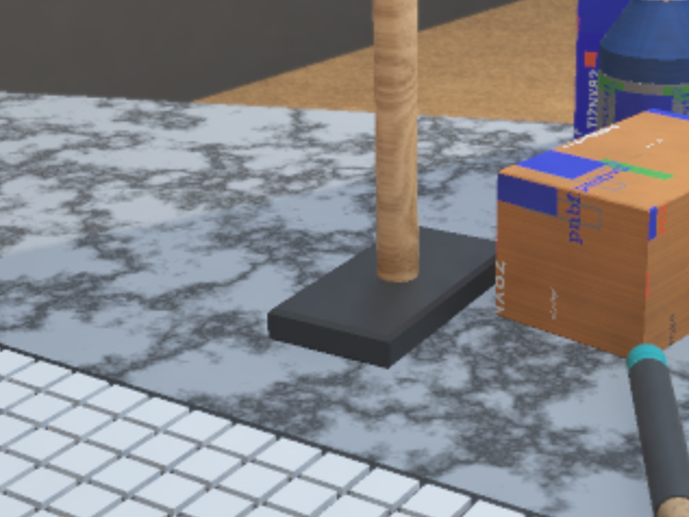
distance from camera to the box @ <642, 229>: 56.1 centimeters
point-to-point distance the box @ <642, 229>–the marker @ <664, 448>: 10.4 centimeters
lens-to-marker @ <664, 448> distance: 48.9 centimeters
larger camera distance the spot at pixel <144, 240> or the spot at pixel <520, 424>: the spot at pixel <144, 240>
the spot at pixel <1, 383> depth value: 54.1 centimeters
